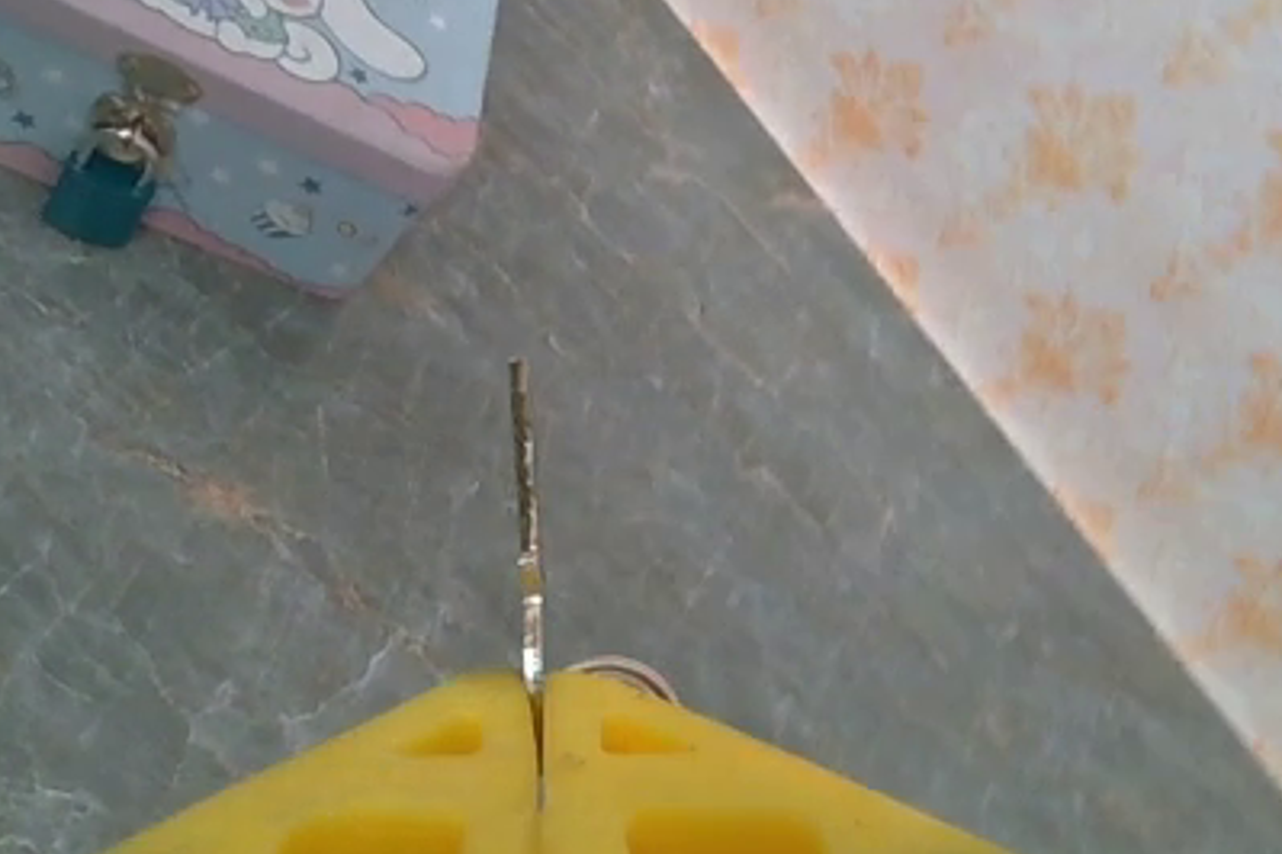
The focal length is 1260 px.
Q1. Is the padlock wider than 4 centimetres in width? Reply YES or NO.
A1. NO

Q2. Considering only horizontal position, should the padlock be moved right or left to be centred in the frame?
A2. right

